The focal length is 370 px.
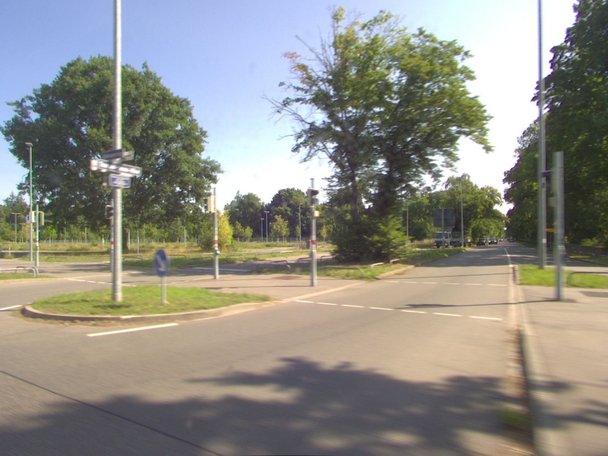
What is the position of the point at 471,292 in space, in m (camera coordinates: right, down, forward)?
(4.77, 1.79, 10.91)

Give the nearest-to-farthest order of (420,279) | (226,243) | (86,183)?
(420,279)
(86,183)
(226,243)

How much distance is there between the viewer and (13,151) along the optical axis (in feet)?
116

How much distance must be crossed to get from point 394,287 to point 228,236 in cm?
3015

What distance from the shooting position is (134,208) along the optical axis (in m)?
35.6

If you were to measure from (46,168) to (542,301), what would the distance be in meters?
37.8

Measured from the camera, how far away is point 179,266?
20.7 meters

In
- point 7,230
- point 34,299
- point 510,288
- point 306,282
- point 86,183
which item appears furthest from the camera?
point 7,230

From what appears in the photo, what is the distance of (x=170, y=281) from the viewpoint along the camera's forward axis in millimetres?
13801

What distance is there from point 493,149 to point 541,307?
12972mm

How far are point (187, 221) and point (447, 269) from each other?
1319 inches

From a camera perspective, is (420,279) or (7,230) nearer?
(420,279)

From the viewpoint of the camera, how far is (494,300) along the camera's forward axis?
377 inches

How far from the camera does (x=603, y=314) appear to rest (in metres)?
7.72

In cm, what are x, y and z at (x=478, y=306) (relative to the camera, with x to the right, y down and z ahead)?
(401, 173, 874)

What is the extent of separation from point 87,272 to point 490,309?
16.6 meters

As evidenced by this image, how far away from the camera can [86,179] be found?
31829mm

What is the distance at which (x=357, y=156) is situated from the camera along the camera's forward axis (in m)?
23.1

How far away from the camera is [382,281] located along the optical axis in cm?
1436

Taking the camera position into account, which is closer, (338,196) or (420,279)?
(420,279)

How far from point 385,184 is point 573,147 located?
18.4m

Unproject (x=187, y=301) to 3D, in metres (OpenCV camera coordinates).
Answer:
(-2.64, 1.59, 8.30)

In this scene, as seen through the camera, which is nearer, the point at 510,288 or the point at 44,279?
the point at 510,288
